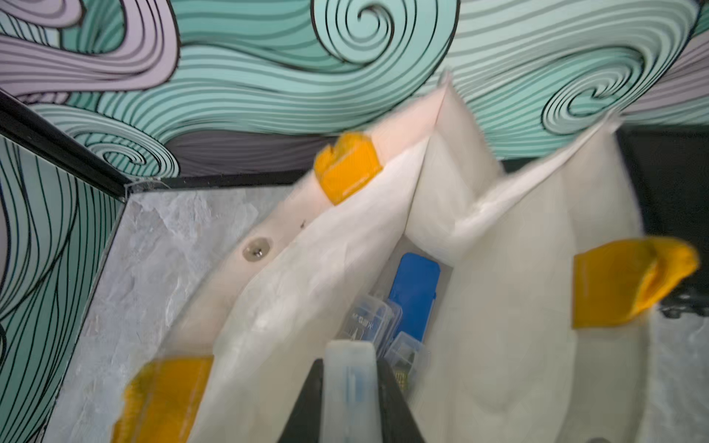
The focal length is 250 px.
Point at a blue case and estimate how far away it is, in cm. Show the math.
Location: (412, 294)
Opposite edges: (390, 291), (433, 303)
Apparent size = √((433 - 390)² + (303 - 291)²) = 45 px
True size ≈ 5.1 cm
Distance = focal length · true size / apparent size = 250 · 5.1 / 45 = 28.3 cm
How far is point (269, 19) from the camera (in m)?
0.231
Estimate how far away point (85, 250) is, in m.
0.395
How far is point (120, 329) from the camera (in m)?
0.332
